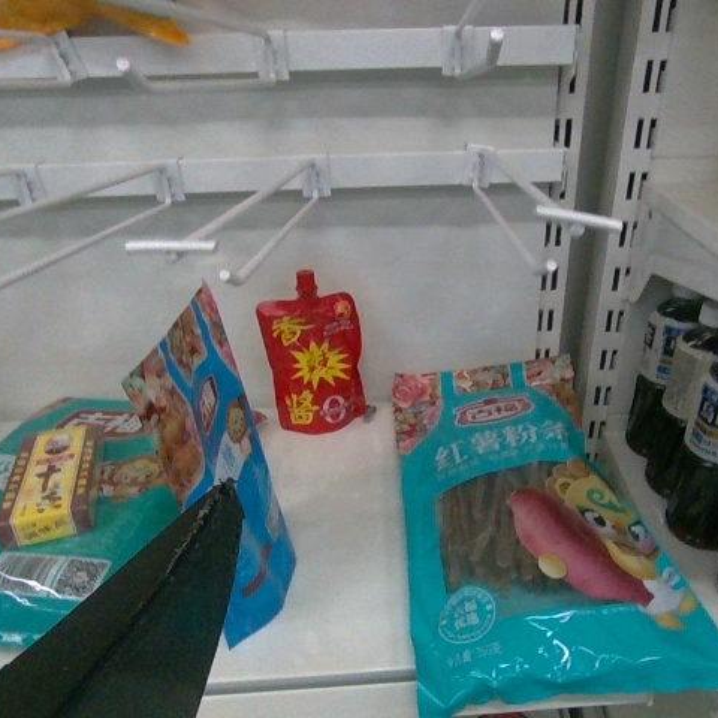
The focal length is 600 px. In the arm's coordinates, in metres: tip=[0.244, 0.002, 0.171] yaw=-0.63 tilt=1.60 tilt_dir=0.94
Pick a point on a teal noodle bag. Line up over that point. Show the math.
Teal noodle bag: pixel (543, 530)
Going straight down, the gripper lands: below the image
Offset right in the image: about 0.075 m
Offset up in the image: about 0.255 m
Image right, in the arm's axes = (cos(yaw), sin(yaw)) = (cos(-0.63), sin(-0.63)) = (0.808, -0.589)
Image up, in the arm's axes = (-sin(yaw), cos(yaw)) = (0.589, 0.808)
Move = offset right * image right + offset up * image up = 0.075 * (0.808, -0.589) + 0.255 * (0.589, 0.808) = (0.211, 0.162) m
Goal = tip + move = (0.244, 0.002) + (0.211, 0.162) = (0.455, 0.164) m
Distance to move = sqrt(0.211^2 + 0.162^2) = 0.266 m
Already lined up (within 0.02 m)? 0.266 >= 0.02, so no
